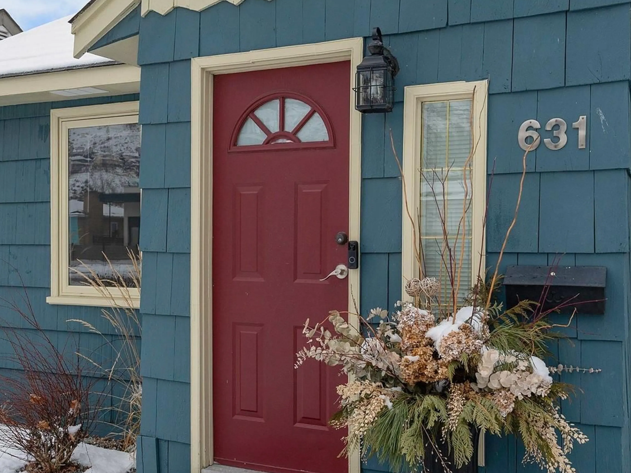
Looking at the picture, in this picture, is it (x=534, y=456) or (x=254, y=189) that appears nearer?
(x=534, y=456)

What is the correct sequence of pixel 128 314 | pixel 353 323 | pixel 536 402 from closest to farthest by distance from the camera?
pixel 536 402 → pixel 353 323 → pixel 128 314

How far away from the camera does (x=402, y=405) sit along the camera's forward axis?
7.93 feet

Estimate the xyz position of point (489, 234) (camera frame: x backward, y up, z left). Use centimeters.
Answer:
(-274, 1, -70)

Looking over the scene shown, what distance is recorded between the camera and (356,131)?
117 inches

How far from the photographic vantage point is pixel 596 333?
2.58 m

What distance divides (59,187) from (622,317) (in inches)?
152

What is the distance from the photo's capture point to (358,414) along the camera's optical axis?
2410 mm

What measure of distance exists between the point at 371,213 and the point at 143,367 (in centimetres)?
143

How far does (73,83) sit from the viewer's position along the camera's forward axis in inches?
174

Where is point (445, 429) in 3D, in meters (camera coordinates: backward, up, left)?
(-2.31, -0.66, -0.45)

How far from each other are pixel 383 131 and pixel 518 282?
0.85 metres

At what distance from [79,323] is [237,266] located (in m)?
2.08

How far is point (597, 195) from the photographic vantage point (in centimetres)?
259

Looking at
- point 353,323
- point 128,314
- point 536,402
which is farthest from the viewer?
point 128,314

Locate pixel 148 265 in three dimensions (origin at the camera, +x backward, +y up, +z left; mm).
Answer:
(-3401, -149, 846)

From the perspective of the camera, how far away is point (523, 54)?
2.72 m

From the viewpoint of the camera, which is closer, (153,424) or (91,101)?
(153,424)

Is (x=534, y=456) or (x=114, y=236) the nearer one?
(x=534, y=456)

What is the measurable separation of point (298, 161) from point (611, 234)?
1363 mm

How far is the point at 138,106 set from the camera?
15.3 feet

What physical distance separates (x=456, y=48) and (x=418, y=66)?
17 centimetres

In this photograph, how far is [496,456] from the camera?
272 centimetres
